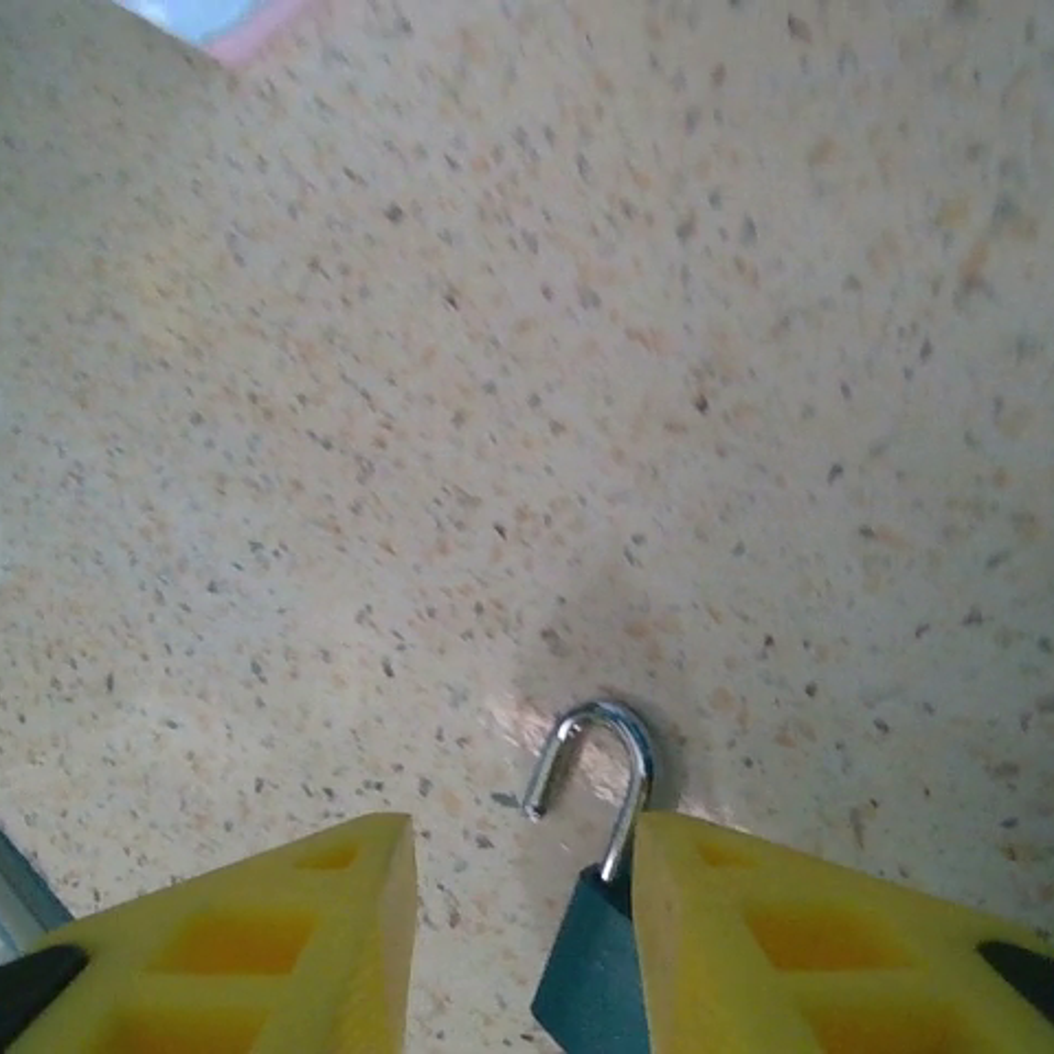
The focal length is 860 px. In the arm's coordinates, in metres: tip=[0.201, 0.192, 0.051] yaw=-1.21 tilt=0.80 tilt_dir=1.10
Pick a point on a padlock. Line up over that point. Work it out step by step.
Padlock: pixel (587, 1004)
Spot straight below the gripper: (680, 793)
Offset right in the image ≈ -0.011 m
Offset up in the image ≈ -0.028 m
Image right, in the arm's axes = (cos(yaw), sin(yaw)) = (cos(-1.21), sin(-1.21)) = (0.353, -0.936)
Image up, in the arm's axes = (-sin(yaw), cos(yaw)) = (0.936, 0.353)
Move = offset right · image right + offset up · image up = -0.011 · (0.353, -0.936) + (-0.028) · (0.936, 0.353) = (-0.030, 0.000) m
New position = tip + move = (0.201, 0.192) + (-0.030, 0.000) = (0.171, 0.192) m
Length of the move = √((-0.030)² + 0.000²) = 0.030 m
Lined up to begin with (within 0.02 m)? 0.030 ≥ 0.02, so no
